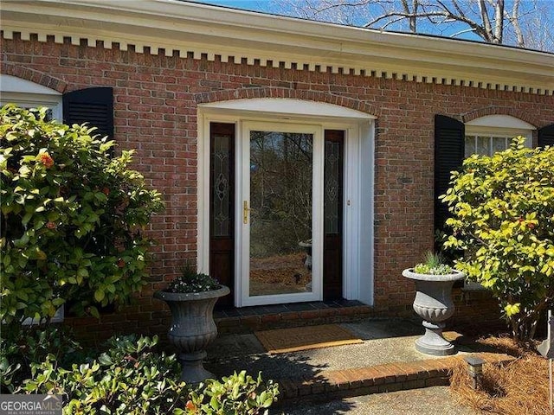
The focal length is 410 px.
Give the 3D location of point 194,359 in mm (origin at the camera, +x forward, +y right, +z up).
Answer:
(3363, -671, -1233)

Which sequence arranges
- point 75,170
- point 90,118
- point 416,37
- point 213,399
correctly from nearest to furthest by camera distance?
point 213,399, point 75,170, point 90,118, point 416,37

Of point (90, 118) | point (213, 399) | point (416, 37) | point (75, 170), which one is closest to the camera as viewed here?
point (213, 399)

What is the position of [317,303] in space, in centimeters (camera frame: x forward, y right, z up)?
(516, 50, -119)

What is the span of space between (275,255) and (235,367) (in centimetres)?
172

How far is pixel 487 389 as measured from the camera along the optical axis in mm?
3514

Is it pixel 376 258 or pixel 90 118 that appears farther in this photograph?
pixel 376 258

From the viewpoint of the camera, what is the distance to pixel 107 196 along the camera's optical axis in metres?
2.96

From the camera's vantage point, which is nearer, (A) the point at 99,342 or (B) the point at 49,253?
(B) the point at 49,253

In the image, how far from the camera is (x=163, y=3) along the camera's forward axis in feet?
12.5

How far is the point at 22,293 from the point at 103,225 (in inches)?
27.9

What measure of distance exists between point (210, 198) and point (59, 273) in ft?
7.35

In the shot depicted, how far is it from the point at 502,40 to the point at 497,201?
11786 millimetres

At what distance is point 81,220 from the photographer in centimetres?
269

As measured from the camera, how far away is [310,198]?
5227mm

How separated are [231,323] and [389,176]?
99.5 inches

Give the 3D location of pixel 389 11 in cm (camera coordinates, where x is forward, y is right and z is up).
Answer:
(1214, 328, 575)

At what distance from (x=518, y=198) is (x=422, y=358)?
1.73 meters

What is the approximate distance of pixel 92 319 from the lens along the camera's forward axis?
405 centimetres

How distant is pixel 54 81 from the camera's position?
3.86 m

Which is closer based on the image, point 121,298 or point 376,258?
point 121,298

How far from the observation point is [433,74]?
16.8 feet

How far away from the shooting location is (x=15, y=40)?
376 centimetres
